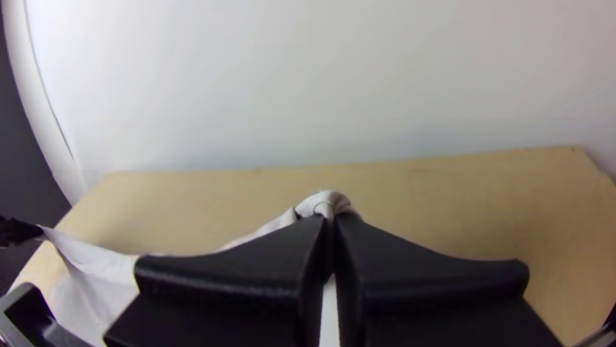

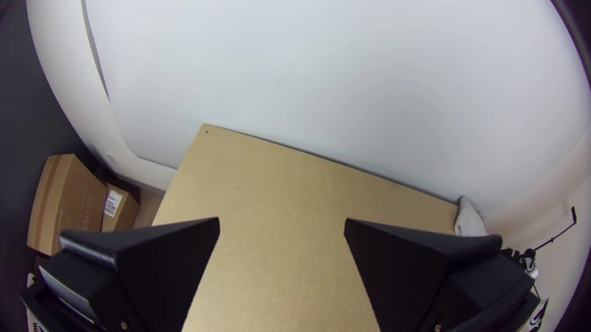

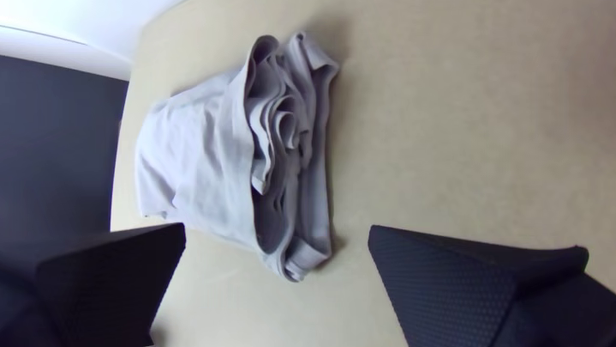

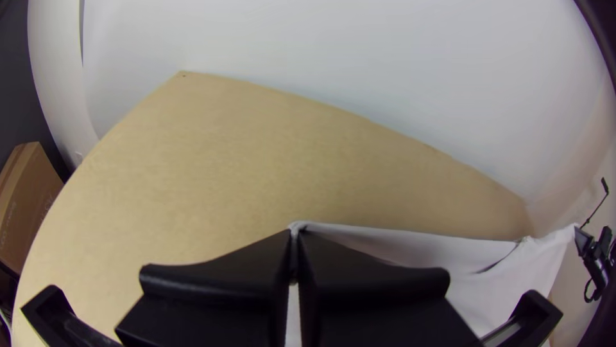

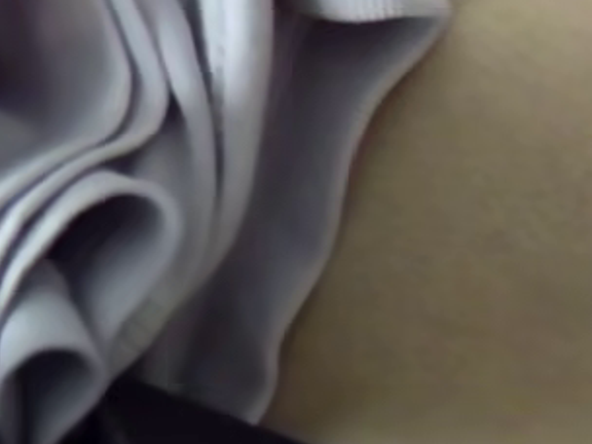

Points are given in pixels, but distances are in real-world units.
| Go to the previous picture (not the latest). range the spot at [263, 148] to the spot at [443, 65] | 0.410 m |
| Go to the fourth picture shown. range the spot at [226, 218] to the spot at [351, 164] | 0.200 m |
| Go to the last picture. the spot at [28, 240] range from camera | 0.077 m |
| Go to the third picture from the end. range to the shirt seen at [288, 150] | 0.237 m |
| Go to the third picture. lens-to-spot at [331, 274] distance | 0.238 m |
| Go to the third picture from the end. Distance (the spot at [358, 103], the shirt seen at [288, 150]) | 0.068 m |
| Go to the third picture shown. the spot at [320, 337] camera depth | 0.238 m |
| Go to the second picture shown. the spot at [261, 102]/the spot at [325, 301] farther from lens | the spot at [261, 102] |
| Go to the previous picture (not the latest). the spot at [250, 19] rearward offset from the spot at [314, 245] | 0.260 m |
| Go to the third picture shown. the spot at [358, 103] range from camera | 0.232 m |
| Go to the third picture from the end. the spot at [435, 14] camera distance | 0.191 m |
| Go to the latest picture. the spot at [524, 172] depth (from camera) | 0.087 m |
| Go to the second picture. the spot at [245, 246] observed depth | 0.422 m |
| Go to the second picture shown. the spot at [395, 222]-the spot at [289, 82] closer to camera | the spot at [289, 82] |
